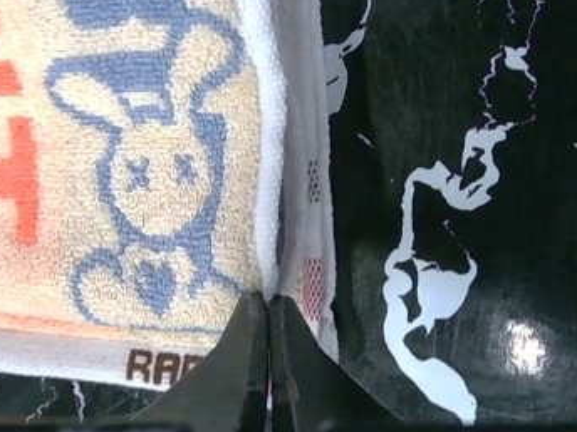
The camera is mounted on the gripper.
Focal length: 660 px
> Is the spot at pixel (114,139) more than 0.1 m from where the picture was taken?
yep
> What distance is the spot at pixel (185,39) from the camera at (metres)?
0.147
> What is the distance between the camera and the spot at pixel (57,399) (metres)?
0.229
> How far is the spot at pixel (185,39) to the spot at pixel (93,201) (metres)?
0.051
> Okay, the spot at pixel (512,32) versus the spot at pixel (93,201): which one's closer to the camera?
spot at pixel (512,32)
> Give the depth of the spot at pixel (430,265) relative to the camera. Give it in metres.
0.169
> Tell me how far into the scene the spot at pixel (311,129) sits, measured from the camera. Give it in metres.
0.156
